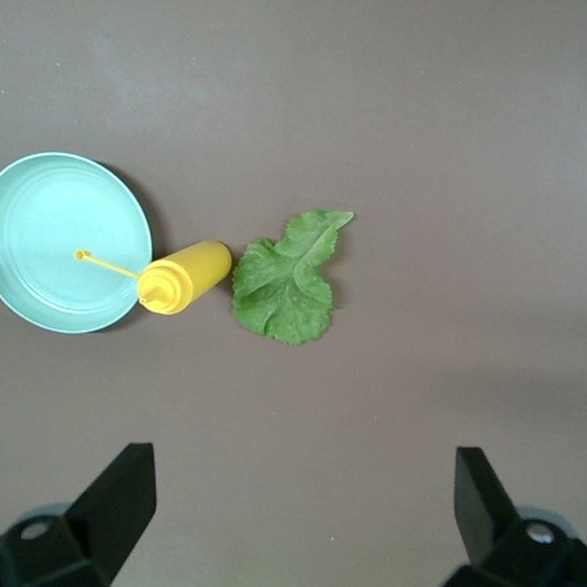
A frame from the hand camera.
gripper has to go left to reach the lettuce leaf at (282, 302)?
yes
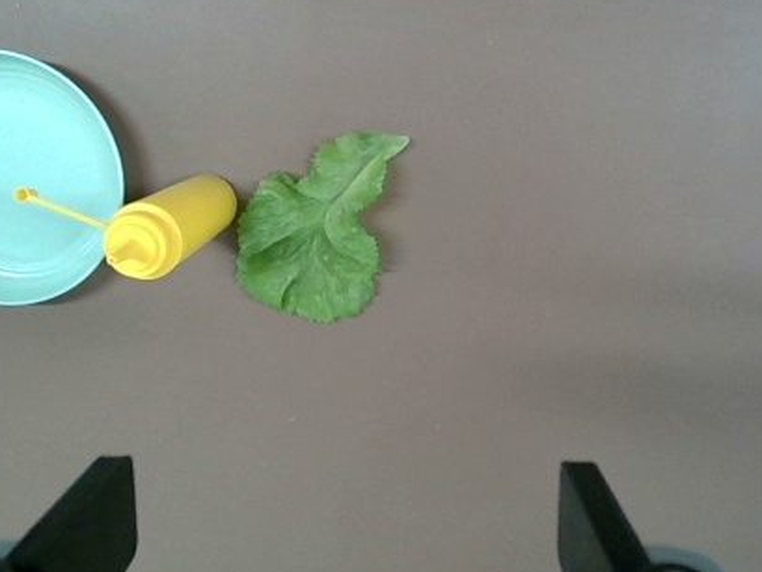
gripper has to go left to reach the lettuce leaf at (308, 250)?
yes
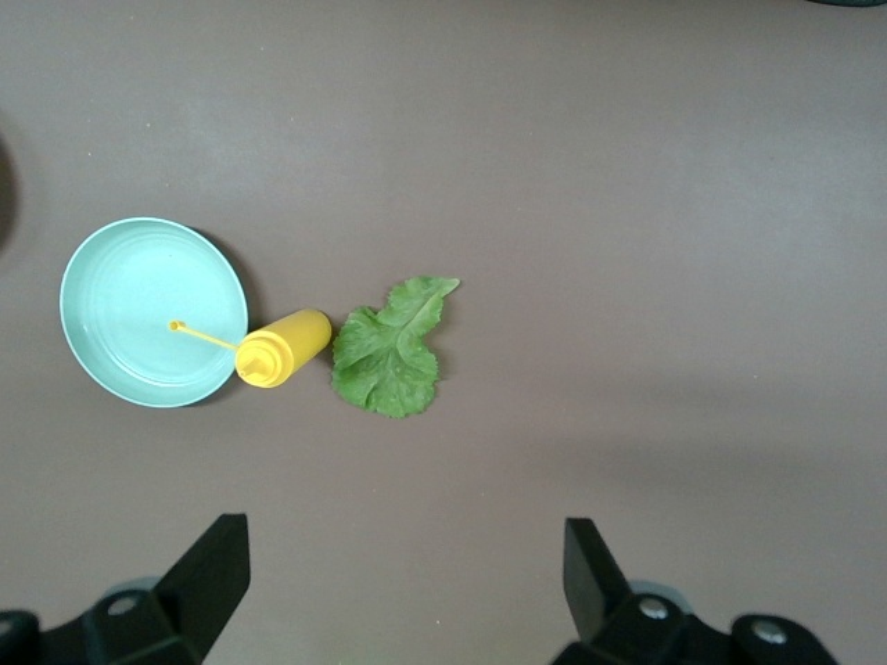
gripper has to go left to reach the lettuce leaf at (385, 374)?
yes
